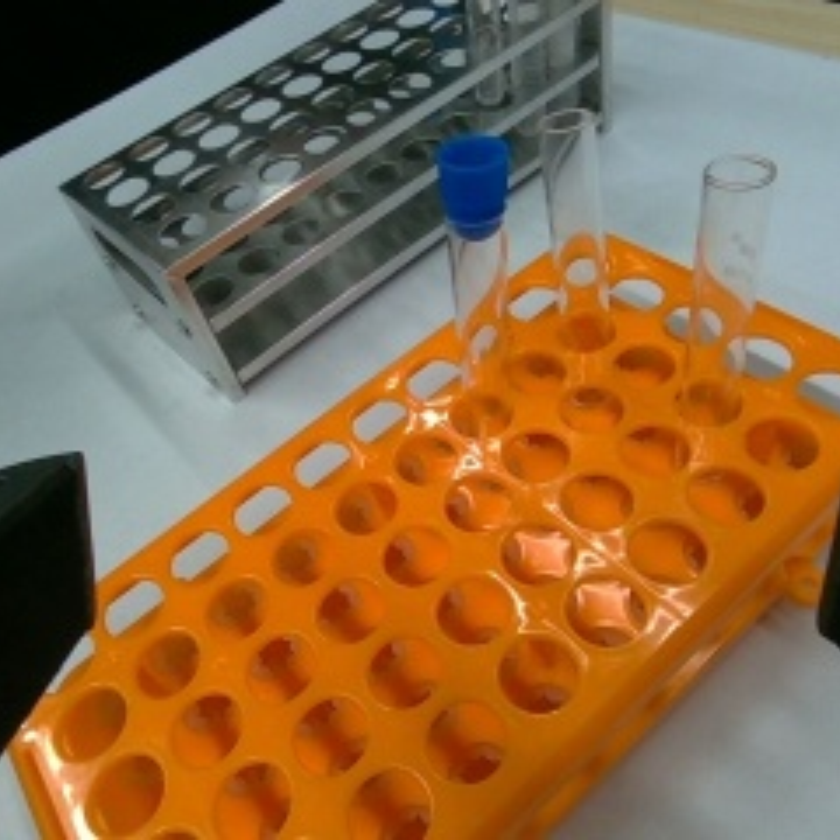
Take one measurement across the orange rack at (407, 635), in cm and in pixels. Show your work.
True size ≈ 12.5 cm
Edge pixels: (331, 412), (602, 773)
Size in the image = √((602 − 331)² + (773 − 412)²) = 451 px
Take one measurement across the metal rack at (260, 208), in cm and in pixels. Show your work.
True size ≈ 11.5 cm
Edge pixels: (300, 47), (425, 245)
Size in the image = √((425 − 300)² + (245 − 47)²) = 234 px
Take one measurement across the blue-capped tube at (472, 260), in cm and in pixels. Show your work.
True size ≈ 1.4 cm
Edge pixels: (449, 260), (505, 260)
Size in the image = 505 − 449 = 56 px
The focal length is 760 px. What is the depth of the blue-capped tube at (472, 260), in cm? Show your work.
Depth = focal length × true size ÷ size in the image = 760 × 1.4 ÷ 56 = 19.0 cm
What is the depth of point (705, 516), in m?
0.191
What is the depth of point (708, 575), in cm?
18.0
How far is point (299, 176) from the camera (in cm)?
29.4
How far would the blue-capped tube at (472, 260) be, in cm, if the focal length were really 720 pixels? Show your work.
Depth = focal length × true size ÷ size in the image = 720 × 1.4 ÷ 56 = 18.0 cm
